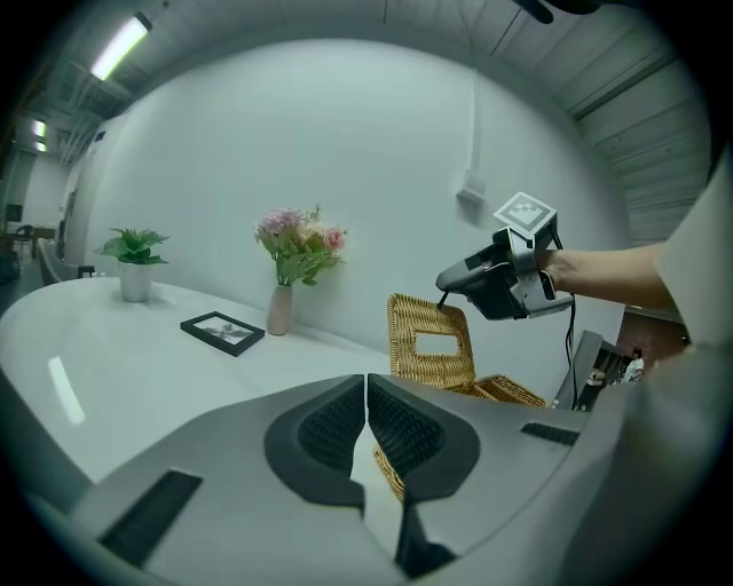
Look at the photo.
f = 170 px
Input: How far are the point at <289, 354> and the point at <302, 238> from each other?
a: 0.259 metres b: 0.447 metres c: 1.327 metres d: 0.770 metres
Output: a: 0.259 metres
Input: How far from the camera would you say the point at <223, 283> is?
a: 2.780 metres b: 1.584 metres c: 0.902 metres d: 0.514 metres
Output: d: 0.514 metres
Input: Tell me which of the point at <289, 354> and the point at <486, 306> sits nearer to the lens.
a: the point at <486, 306> b: the point at <289, 354>
Output: a: the point at <486, 306>
